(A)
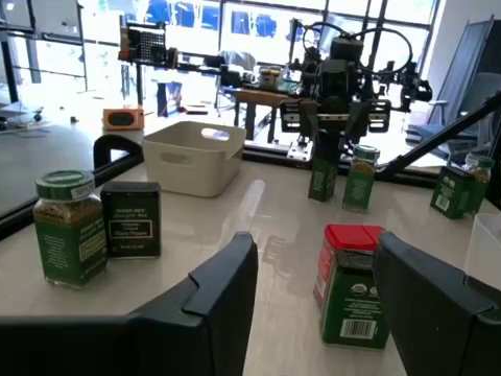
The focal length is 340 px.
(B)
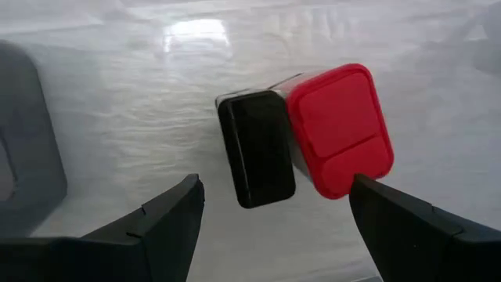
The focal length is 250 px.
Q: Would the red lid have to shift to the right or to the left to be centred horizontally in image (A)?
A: Left.
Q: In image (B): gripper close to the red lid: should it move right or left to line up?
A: Right.
